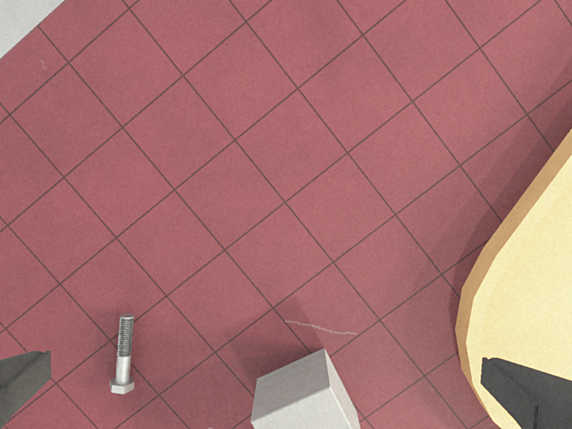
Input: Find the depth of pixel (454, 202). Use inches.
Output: about 7.7 inches
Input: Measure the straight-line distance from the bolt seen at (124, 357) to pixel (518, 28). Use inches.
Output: about 8.3 inches
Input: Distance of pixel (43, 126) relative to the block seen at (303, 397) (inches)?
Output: about 5.9 inches
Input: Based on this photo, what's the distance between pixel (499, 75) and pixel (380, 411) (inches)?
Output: about 6.0 inches
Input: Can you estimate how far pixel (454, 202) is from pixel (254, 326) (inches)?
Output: about 4.0 inches
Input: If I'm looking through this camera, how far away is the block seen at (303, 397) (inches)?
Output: about 6.8 inches
